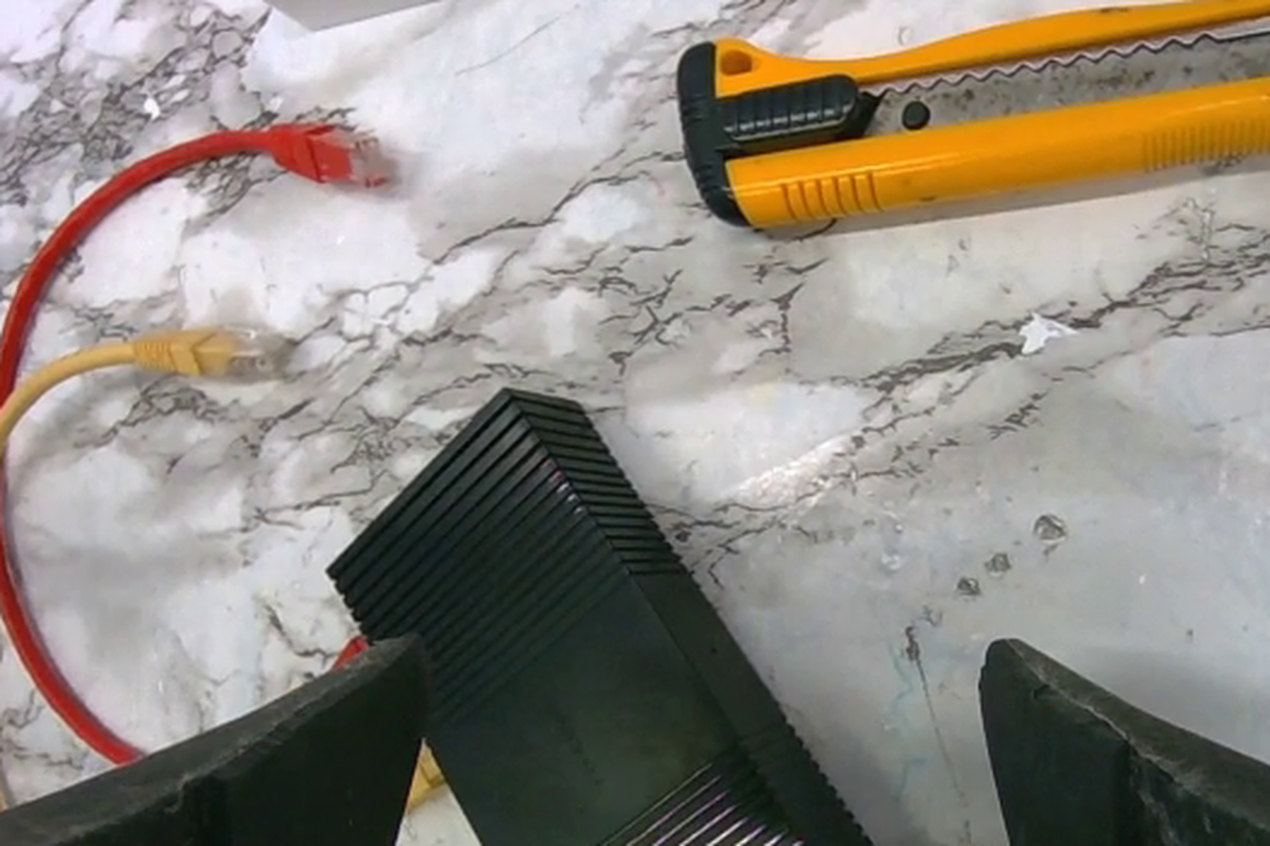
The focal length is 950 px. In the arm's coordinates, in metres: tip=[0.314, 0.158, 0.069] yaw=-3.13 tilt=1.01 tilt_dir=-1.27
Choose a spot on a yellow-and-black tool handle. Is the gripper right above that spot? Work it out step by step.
Yellow-and-black tool handle: at (782, 155)
Spot straight below the gripper: (819, 653)
Offset right in the picture ≈ 0.001 m
Offset up in the picture ≈ 0.099 m
Picture right, in the arm's axes = (cos(yaw), sin(yaw)) = (cos(-3.13), sin(-3.13)) = (-1.000, -0.012)
Picture up, in the arm's axes = (-sin(yaw), cos(yaw)) = (0.012, -1.000)
Move = offset right × picture right + offset up × picture up = 0.001 × (-1.000, -0.012) + 0.099 × (0.012, -1.000) = (0.000, -0.099) m
New position = tip + move = (0.314, 0.158) + (0.000, -0.099) = (0.314, 0.059) m
Distance to move = √(0.000² + (-0.099)²) = 0.099 m
Lined up (within 0.02 m)? 0.099 ≥ 0.02, so no
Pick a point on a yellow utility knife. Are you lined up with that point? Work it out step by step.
Yellow utility knife: at (1220, 78)
Spot straight below the gripper: (819, 653)
Offset right in the picture ≈ 0.080 m
Offset up in the picture ≈ 0.098 m
Picture right, in the arm's axes = (cos(yaw), sin(yaw)) = (cos(-3.13), sin(-3.13)) = (-1.000, -0.012)
Picture up, in the arm's axes = (-sin(yaw), cos(yaw)) = (0.012, -1.000)
Move = offset right × picture right + offset up × picture up = 0.080 × (-1.000, -0.012) + 0.098 × (0.012, -1.000) = (-0.079, -0.099) m
New position = tip + move = (0.314, 0.158) + (-0.079, -0.099) = (0.235, 0.059) m
Distance to move = √((-0.079)² + (-0.099)²) = 0.127 m
Lined up (within 0.02 m)? 0.127 ≥ 0.02, so no
